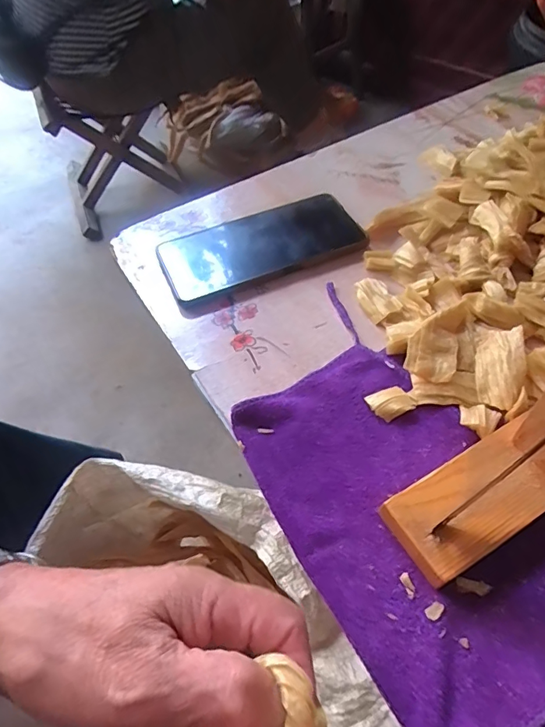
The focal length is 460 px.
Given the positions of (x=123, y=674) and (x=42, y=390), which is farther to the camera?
(x=42, y=390)

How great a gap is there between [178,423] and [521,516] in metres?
0.689

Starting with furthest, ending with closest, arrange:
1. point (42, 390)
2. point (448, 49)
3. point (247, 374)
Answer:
point (448, 49) → point (42, 390) → point (247, 374)

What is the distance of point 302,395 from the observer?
30.2 cm

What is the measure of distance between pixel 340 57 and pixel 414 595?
167.2cm

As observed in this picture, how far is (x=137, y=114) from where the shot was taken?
1.029 meters

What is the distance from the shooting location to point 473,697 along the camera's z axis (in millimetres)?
206

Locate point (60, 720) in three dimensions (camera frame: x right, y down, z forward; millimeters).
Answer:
(-72, 122, 158)

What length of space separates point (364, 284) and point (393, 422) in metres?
0.122

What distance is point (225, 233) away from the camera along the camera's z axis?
0.401 metres

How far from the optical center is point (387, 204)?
1.416 feet

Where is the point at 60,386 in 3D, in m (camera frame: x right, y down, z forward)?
(-0.413, 0.045, 0.907)

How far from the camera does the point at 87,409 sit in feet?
2.917

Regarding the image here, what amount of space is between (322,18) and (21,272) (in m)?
1.107

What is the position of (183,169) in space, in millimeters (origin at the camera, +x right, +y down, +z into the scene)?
(-250, -545, 1308)

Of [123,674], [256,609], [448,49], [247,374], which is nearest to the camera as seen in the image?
[123,674]

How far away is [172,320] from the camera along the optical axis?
35.8cm

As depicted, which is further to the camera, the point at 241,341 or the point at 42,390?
the point at 42,390

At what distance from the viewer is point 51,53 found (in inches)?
34.26

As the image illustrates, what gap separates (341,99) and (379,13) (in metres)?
0.239

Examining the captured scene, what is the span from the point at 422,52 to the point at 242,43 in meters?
0.643

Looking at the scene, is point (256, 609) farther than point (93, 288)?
No

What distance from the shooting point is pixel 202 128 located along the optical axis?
1.220 m
